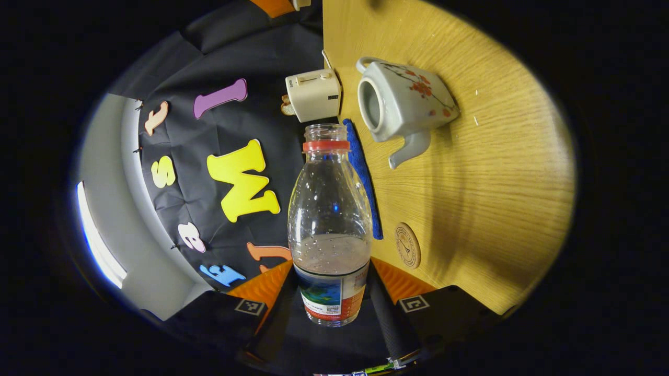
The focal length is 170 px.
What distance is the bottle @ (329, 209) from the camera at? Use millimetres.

91mm

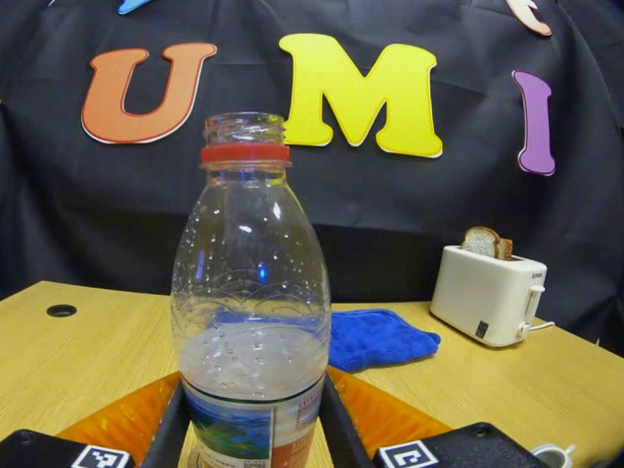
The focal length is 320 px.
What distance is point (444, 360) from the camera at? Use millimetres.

378mm

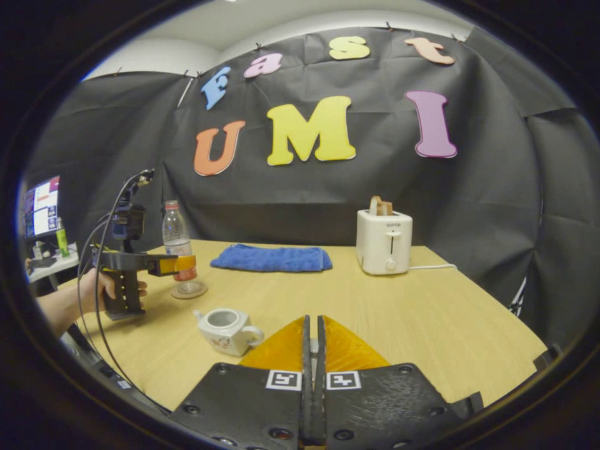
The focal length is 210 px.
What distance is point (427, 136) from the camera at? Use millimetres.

546mm

